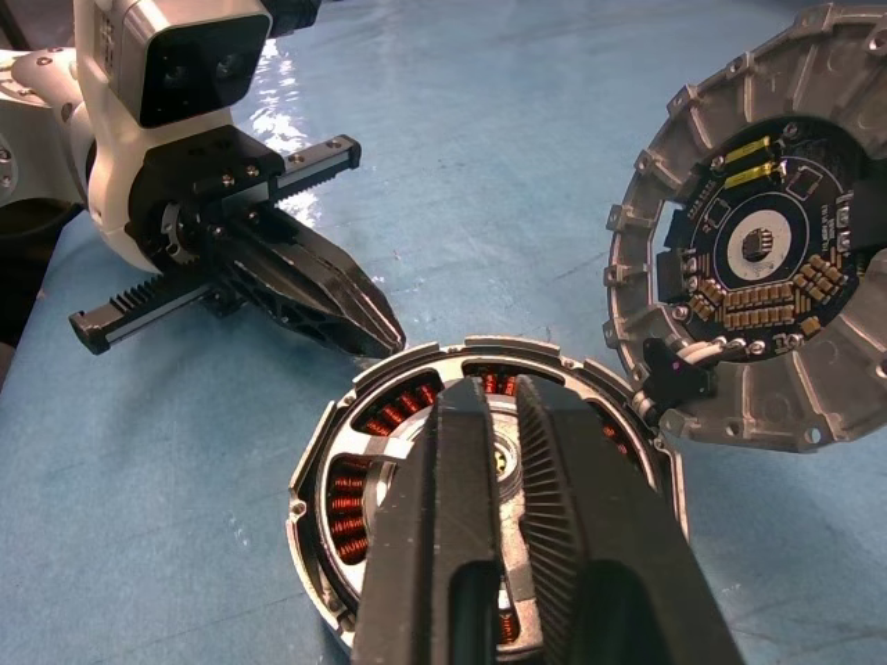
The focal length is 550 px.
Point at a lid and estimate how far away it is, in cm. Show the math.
Position in the image: (756, 347)
Opposite edges: (745, 54), (745, 444)
Size in the image = 444 - 54 = 390 px
Physical size: about 8.5 cm
Distance = focal length * physical size / size in the image = 550 * 8.5 / 390 = 12.0 cm
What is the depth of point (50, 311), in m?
0.24
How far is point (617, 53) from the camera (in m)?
0.43
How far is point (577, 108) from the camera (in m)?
0.36
